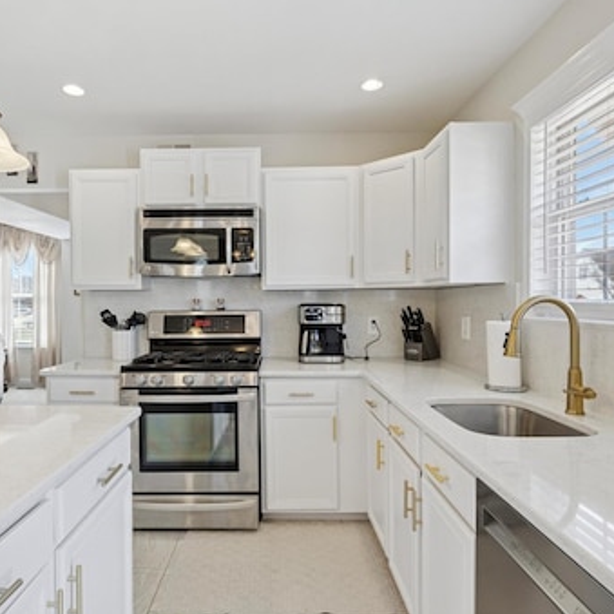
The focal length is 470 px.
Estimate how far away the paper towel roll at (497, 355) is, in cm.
202.5
